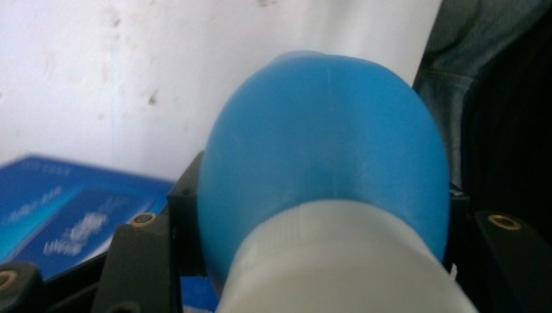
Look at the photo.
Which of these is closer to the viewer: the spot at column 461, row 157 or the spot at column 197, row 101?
the spot at column 197, row 101
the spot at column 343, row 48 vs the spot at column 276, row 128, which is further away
the spot at column 343, row 48
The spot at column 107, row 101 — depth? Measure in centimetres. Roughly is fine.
29cm
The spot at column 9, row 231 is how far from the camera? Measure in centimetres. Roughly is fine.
20cm
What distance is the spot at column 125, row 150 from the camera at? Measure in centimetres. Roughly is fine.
30cm
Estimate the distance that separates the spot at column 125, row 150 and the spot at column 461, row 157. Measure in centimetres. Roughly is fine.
43cm
